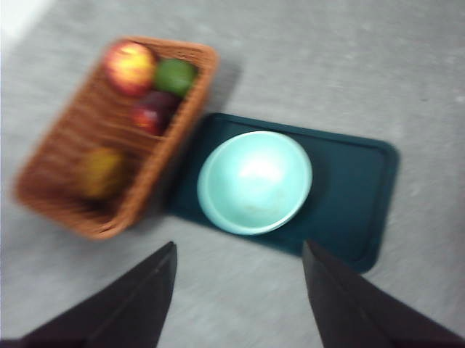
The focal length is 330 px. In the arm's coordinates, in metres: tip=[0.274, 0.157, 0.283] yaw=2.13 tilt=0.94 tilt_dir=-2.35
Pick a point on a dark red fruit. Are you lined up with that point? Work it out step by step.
Dark red fruit: pixel (151, 113)
Where the gripper would land if lowered straight down: (312, 326)
Error right in the image ≈ -0.174 m
Error up in the image ≈ 0.250 m
Image right, in the arm's axes = (cos(yaw), sin(yaw)) = (cos(2.13), sin(2.13)) = (-0.531, 0.848)
Image up, in the arm's axes = (-sin(yaw), cos(yaw)) = (-0.848, -0.531)
Move = error right × image right + error up × image up = -0.174 × (-0.531, 0.848) + 0.250 × (-0.848, -0.531) = (-0.120, -0.280) m
New position = tip + move = (0.274, 0.157) + (-0.120, -0.280) = (0.154, -0.123) m
Length of the move = √((-0.120)² + (-0.280)²) = 0.305 m
Lined up (within 0.02 m)? 0.305 ≥ 0.02, so no
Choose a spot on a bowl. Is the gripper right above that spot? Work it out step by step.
Bowl: pixel (255, 181)
Where the gripper would land if lowered straight down: (312, 326)
Error right in the image ≈ -0.051 m
Error up in the image ≈ 0.167 m
Image right, in the arm's axes = (cos(yaw), sin(yaw)) = (cos(2.13), sin(2.13)) = (-0.531, 0.848)
Image up, in the arm's axes = (-sin(yaw), cos(yaw)) = (-0.848, -0.531)
Move = error right × image right + error up × image up = -0.051 × (-0.531, 0.848) + 0.167 × (-0.848, -0.531) = (-0.115, -0.132) m
New position = tip + move = (0.274, 0.157) + (-0.115, -0.132) = (0.159, 0.025) m
Length of the move = √((-0.115)² + (-0.132)²) = 0.175 m
Lined up (within 0.02 m)? 0.175 ≥ 0.02, so no
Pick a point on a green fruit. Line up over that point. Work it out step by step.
Green fruit: pixel (174, 76)
Where the gripper would land if lowered straight down: (312, 326)
Error right in the image ≈ -0.146 m
Error up in the image ≈ 0.310 m
Image right, in the arm's axes = (cos(yaw), sin(yaw)) = (cos(2.13), sin(2.13)) = (-0.531, 0.848)
Image up, in the arm's axes = (-sin(yaw), cos(yaw)) = (-0.848, -0.531)
Move = error right × image right + error up × image up = -0.146 × (-0.531, 0.848) + 0.310 × (-0.848, -0.531) = (-0.185, -0.288) m
New position = tip + move = (0.274, 0.157) + (-0.185, -0.288) = (0.089, -0.131) m
Length of the move = √((-0.185)² + (-0.288)²) = 0.342 m
Lined up before the move (within 0.02 m)? 0.342 ≥ 0.02, so no
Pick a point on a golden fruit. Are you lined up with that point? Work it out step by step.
Golden fruit: pixel (101, 172)
Where the gripper would land if lowered straight down: (312, 326)
Error right in the image ≈ -0.235 m
Error up in the image ≈ 0.173 m
Image right, in the arm's axes = (cos(yaw), sin(yaw)) = (cos(2.13), sin(2.13)) = (-0.531, 0.848)
Image up, in the arm's axes = (-sin(yaw), cos(yaw)) = (-0.848, -0.531)
Move = error right × image right + error up × image up = -0.235 × (-0.531, 0.848) + 0.173 × (-0.848, -0.531) = (-0.022, -0.291) m
New position = tip + move = (0.274, 0.157) + (-0.022, -0.291) = (0.252, -0.134) m
Length of the move = √((-0.022)² + (-0.291)²) = 0.292 m
Lined up (within 0.02 m)? 0.292 ≥ 0.02, so no
